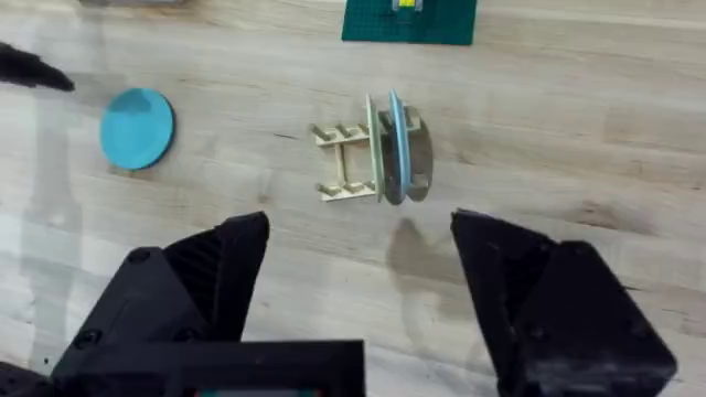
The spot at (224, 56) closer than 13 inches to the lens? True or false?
false

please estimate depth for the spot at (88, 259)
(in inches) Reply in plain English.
Around 21.9 inches.

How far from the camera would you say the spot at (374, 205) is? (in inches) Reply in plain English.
Maybe 18.9 inches.

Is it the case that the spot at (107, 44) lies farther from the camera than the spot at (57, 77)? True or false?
true

